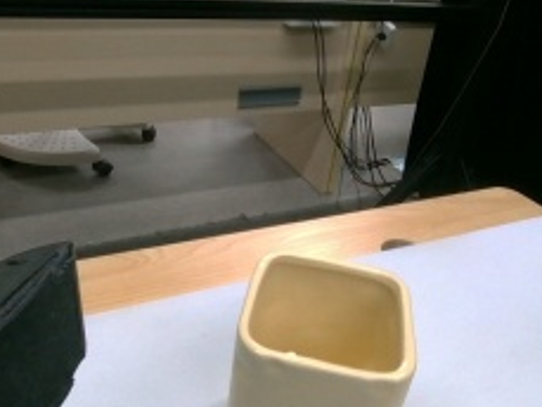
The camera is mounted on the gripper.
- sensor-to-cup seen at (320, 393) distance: 22cm
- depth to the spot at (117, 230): 154cm
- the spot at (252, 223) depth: 166cm
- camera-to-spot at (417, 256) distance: 50cm
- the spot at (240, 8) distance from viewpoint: 106cm
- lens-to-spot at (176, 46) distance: 139cm
